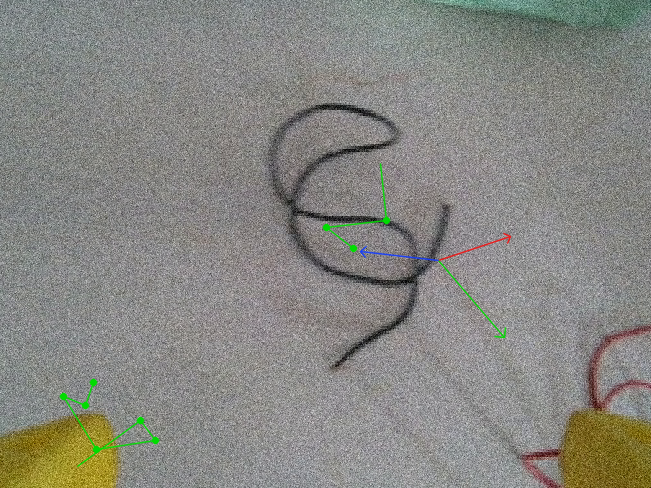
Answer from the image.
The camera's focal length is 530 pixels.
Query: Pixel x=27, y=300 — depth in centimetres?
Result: ~24.3 cm
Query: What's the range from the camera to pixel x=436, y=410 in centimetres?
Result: ~28.3 cm
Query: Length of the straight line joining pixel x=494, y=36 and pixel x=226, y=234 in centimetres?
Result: ~22.7 cm
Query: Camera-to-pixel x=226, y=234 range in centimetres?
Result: ~27.5 cm
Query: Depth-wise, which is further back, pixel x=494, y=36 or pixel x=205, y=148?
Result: Pixel x=494, y=36
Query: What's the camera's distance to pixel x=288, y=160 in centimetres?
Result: ~29.3 cm
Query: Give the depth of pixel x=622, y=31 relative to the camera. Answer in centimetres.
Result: ~38.7 cm
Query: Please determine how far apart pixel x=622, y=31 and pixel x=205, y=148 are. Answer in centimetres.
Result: ~32.1 cm
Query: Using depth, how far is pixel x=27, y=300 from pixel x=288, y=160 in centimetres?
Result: ~14.6 cm
